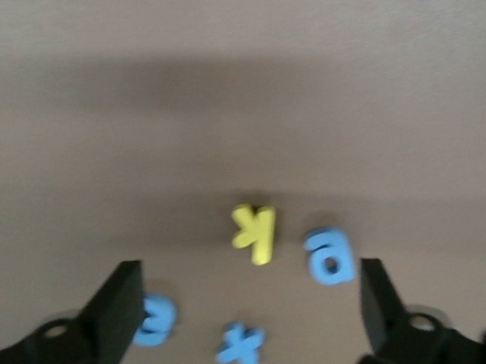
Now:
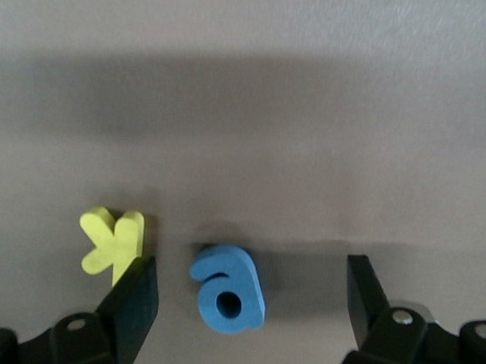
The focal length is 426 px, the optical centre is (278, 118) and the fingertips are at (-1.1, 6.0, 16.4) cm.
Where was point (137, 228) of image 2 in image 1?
[271, 216]
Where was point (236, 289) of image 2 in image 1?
[336, 255]
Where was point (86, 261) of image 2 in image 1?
[237, 239]
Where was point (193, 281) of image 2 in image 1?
[305, 251]
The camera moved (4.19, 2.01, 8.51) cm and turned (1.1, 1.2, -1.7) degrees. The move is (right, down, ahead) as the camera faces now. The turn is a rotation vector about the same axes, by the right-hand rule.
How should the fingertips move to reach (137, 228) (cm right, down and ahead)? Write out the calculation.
In image 1: (271, 216)
Lens distortion: small
Without the rotation = (271, 216) rotated by (-1.1, -1.2, 1.7) degrees = (259, 224)
Parallax in x = 259 − 137 = 122 px
Pixels from centre = 259 − 278 = -19 px
Depth = (focal length × move right − pixels from centre × move ahead) / parallax = (426 × 4.19 − (-19) × 8.51) / 122 = (1784.94 − (-161.69)) / 122 = 1946.63 / 122 = 16.0 cm
Right of the camera = (x − centre x) × depth / focal length = (137 − 278) × 16.0 / 426 = -5.3 cm
Down from the camera = (y − centre y) × depth / focal length = (228 − 118) × 16.0 / 426 = 4.1 cm
From the fingertips = (right, down, depth) − fingertips = (-5.3, 4.1, 16.0) − (-1.1, 6.0, 16.4) = (-4.2, -1.9, -0.4) cm
Is that point where the fingertips would close? no
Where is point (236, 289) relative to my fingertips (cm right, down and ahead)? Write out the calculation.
In image 1: (336, 255)
Lens distortion: small
Without the rotation = (336, 255) rotated by (-1.1, -1.2, 1.7) degrees = (323, 265)
Parallax in x = 323 − 236 = 87 px
Pixels from centre = 323 − 278 = 45 px
Depth = (focal length × move right − pixels from centre × move ahead) / parallax = (426 × 4.19 − 45 × 8.51) / 87 = (1784.94 − 382.95) / 87 = 1401.99 / 87 = 16.1 cm
Right of the camera = (x − centre x) × depth / focal length = (236 − 278) × 16.1 / 426 = -1.6 cm
Down from the camera = (y − centre y) × depth / focal length = (289 − 118) × 16.1 / 426 = 6.5 cm
From the fingertips = (right, down, depth) − fingertips = (-1.6, 6.5, 16.1) − (-1.1, 6.0, 16.4) = (-0.5, 0.5, -0.3) cm
Is that point where the fingertips would close? yes
